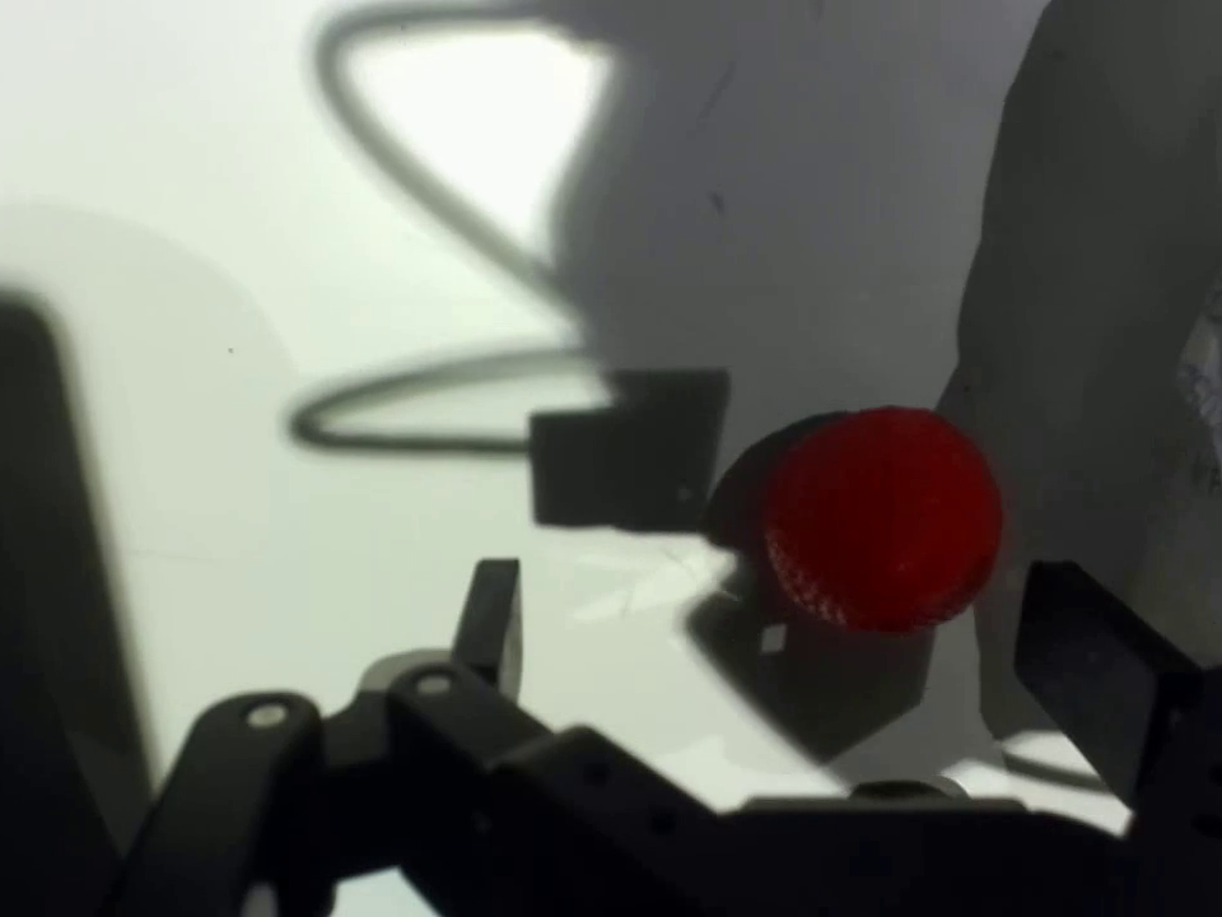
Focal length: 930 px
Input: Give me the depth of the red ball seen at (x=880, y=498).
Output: Around 16.9 centimeters.
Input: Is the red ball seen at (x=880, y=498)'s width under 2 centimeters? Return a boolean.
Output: False
